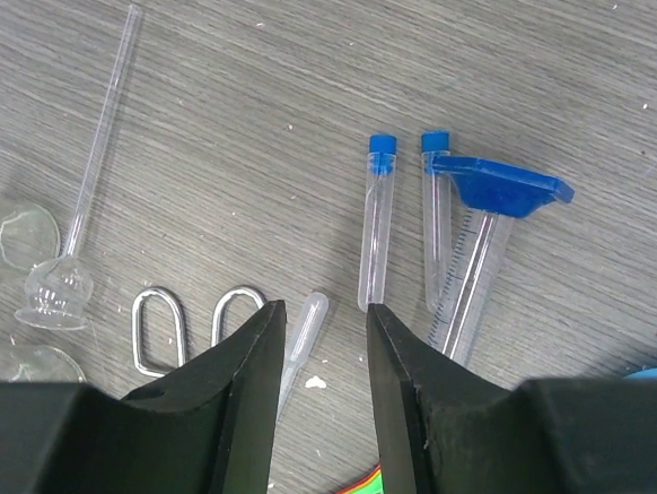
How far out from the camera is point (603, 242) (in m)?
0.202

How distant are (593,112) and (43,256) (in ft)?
0.964

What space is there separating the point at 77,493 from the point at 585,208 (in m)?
0.221

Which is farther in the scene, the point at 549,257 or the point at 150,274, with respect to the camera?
the point at 150,274

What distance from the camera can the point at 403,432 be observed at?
0.072 metres

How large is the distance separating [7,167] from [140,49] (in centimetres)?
10.5

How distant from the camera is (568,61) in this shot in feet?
0.663

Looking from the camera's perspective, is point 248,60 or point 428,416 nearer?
point 428,416

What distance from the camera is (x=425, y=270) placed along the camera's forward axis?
21.5cm

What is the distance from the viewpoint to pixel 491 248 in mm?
206

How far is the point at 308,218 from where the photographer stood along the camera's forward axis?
22.5cm

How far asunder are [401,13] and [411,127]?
54 millimetres

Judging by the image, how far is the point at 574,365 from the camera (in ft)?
0.676

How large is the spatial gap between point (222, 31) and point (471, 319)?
0.622ft

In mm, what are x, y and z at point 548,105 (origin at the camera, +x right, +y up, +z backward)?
(101, 65, -204)

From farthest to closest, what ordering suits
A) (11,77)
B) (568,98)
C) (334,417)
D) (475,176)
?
(11,77) → (334,417) → (568,98) → (475,176)

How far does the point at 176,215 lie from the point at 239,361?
164 mm

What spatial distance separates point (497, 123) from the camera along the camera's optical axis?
0.683ft

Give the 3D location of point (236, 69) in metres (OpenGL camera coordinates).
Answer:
(-0.047, 0.091, -0.229)

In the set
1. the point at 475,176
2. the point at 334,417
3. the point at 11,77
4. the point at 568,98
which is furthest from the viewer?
the point at 11,77

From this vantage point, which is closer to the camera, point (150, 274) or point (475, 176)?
point (475, 176)

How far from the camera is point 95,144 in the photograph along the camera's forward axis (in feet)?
0.800

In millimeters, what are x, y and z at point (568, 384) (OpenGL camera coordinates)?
(19, -11, -35)
